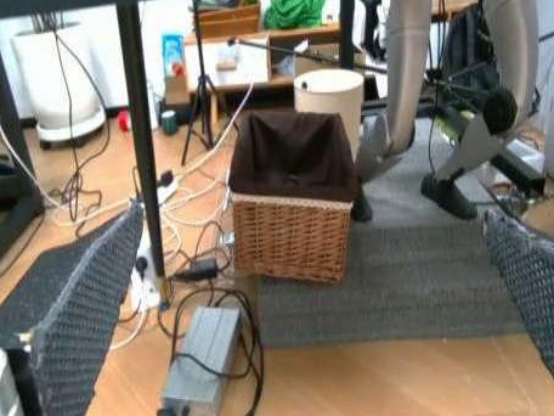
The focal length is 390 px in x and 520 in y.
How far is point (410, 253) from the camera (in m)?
1.130
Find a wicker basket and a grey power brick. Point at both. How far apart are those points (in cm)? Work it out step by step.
Wicker basket: pixel (288, 236), depth ≈ 100.8 cm
Grey power brick: pixel (209, 342), depth ≈ 102.6 cm
Gap across the image ≈ 29.4 cm
Depth gap = 102.6 - 100.8 = 1.8 cm
Straight-line distance = √(gap across the image² + depth gap²) = √(29.4² + 1.8²) = 29.5 cm
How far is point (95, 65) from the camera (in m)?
2.559
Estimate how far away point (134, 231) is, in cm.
12.1
